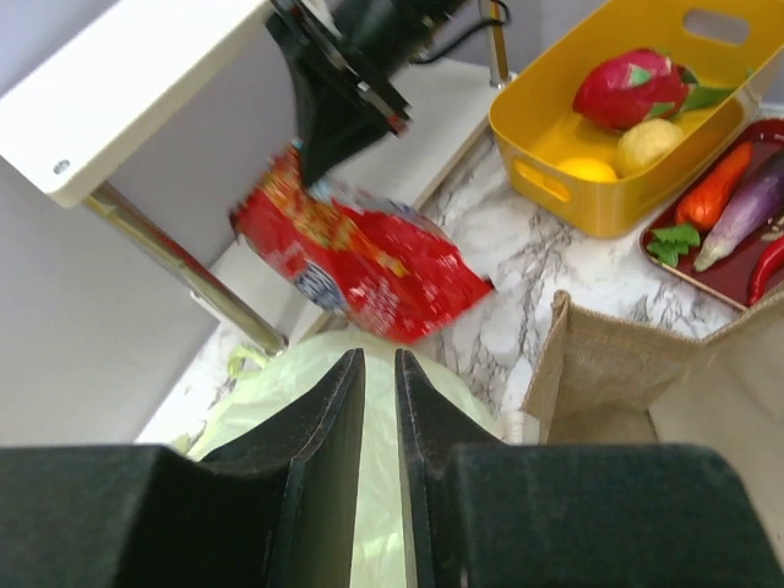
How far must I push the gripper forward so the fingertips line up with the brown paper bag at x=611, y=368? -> ~0.075 m
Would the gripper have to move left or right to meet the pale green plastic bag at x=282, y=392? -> left
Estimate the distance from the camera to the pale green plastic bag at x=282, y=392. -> ~0.378 m
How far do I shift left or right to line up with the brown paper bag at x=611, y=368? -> right: 0.140 m
